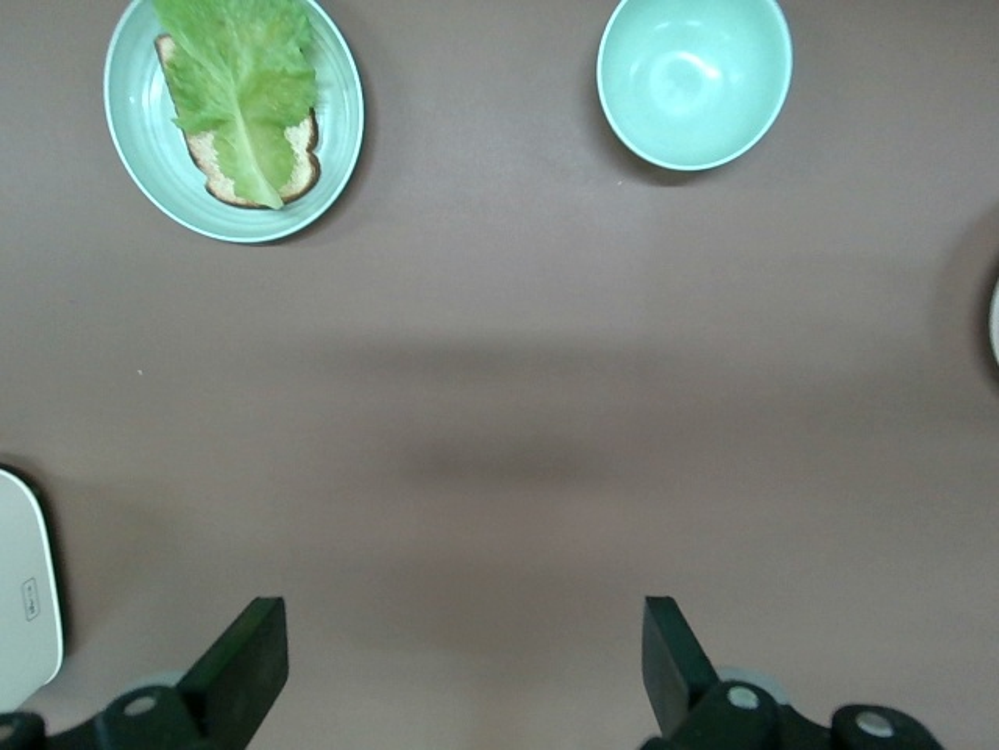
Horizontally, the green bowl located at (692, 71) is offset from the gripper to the right.
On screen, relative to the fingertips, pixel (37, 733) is lower.
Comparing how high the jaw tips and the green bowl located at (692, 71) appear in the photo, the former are lower.
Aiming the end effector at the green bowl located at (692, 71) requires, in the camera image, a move up.
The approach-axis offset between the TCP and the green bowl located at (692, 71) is 31.7 cm.
